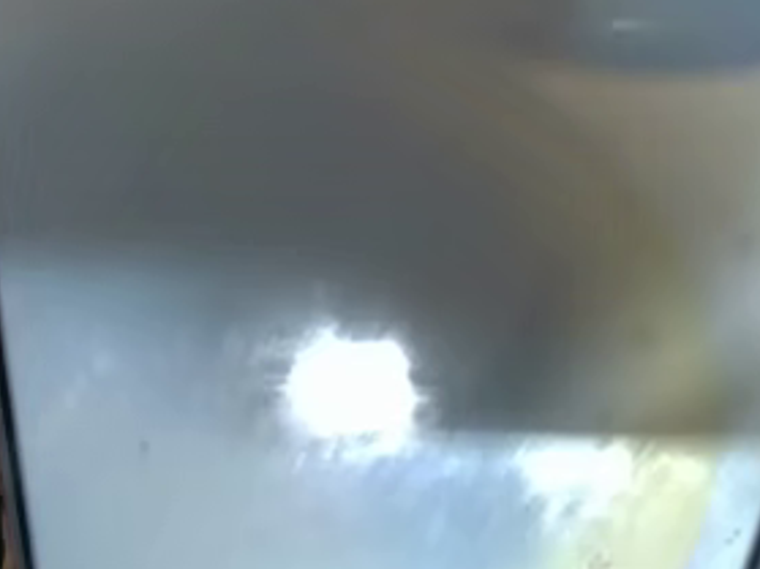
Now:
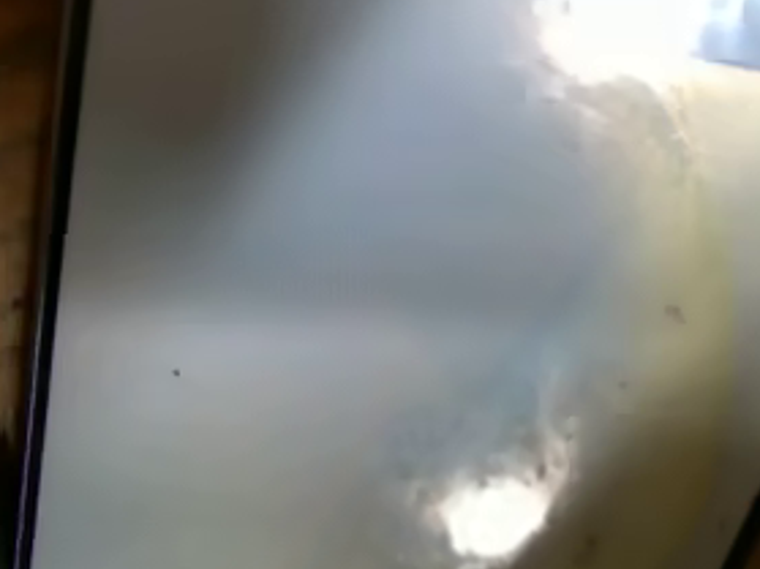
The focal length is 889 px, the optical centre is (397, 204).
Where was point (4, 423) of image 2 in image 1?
moved
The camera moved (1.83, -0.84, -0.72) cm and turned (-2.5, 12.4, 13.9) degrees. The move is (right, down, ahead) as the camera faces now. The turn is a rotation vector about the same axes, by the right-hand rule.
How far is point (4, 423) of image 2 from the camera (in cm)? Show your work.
Match in image 1: it moved, so can't triangulate
Depth ~ 9.3 cm
